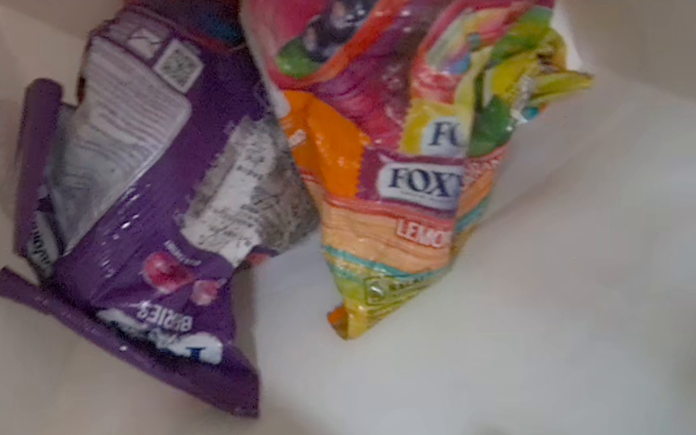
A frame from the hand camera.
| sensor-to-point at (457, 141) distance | 15.1 centimeters |
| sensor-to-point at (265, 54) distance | 15.3 centimeters |
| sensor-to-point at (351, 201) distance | 15.7 centimeters |
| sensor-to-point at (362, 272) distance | 16.3 centimeters |
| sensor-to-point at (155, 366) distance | 15.6 centimeters |
